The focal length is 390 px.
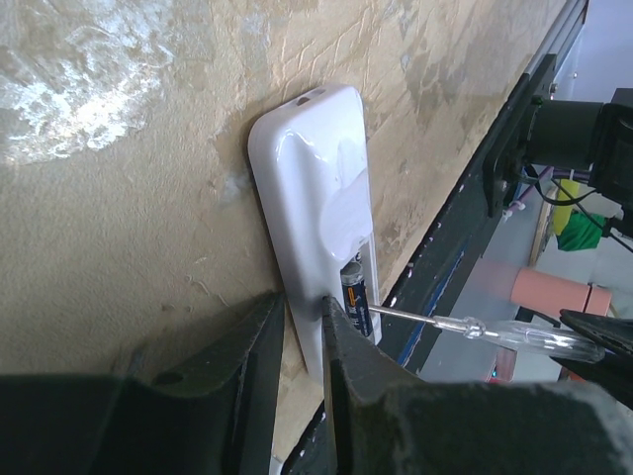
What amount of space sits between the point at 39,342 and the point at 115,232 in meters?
0.029

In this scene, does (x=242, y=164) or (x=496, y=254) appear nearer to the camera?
(x=242, y=164)

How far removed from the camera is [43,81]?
74 mm

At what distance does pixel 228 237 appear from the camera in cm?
12.3

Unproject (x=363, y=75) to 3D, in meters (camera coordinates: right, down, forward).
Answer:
(0.017, -0.068, 0.159)

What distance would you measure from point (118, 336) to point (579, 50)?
698 mm

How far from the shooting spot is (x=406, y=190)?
0.739ft

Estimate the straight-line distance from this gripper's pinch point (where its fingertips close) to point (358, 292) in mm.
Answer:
25

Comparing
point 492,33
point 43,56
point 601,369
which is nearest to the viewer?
point 43,56

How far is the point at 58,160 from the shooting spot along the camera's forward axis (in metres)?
0.080

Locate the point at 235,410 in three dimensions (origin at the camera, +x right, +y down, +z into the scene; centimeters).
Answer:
(-1.5, 2.8, 6.4)

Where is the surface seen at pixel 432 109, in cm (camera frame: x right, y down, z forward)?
(6.4, -7.6, 22.3)

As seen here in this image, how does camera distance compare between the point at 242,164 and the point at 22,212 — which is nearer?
the point at 22,212

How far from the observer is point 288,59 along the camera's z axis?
12.4 centimetres

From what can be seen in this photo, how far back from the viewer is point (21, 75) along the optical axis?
7.1 centimetres

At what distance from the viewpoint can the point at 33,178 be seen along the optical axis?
0.252 feet

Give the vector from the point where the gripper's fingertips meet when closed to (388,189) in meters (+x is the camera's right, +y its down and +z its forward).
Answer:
(0.043, -0.051, 0.056)

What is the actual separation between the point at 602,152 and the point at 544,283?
35.3 centimetres

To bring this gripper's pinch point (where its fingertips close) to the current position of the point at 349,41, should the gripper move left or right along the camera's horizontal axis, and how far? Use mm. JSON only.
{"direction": "right", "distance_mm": 18}

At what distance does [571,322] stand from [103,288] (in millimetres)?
199

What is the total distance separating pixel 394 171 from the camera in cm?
20.5

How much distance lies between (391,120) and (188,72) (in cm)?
11.4

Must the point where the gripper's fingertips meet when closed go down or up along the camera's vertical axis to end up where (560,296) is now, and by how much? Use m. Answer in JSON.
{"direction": "down", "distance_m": 0.065}

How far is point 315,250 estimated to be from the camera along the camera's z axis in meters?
0.134

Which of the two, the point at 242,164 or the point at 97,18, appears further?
the point at 242,164

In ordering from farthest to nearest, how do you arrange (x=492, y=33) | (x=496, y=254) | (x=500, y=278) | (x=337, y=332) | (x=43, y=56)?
(x=500, y=278) → (x=496, y=254) → (x=492, y=33) → (x=337, y=332) → (x=43, y=56)

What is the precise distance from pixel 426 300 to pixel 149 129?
24.4 centimetres
